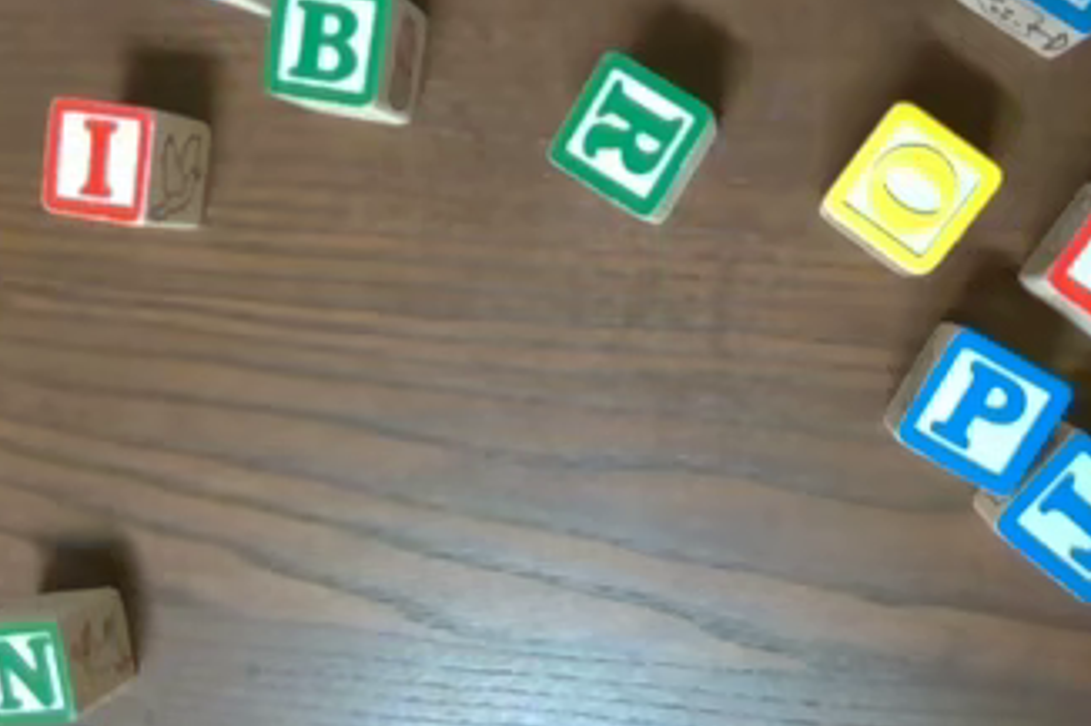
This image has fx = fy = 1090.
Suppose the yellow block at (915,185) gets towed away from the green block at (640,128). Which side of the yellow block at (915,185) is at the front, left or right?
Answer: Right
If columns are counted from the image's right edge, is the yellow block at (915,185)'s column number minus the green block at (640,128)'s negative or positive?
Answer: Negative
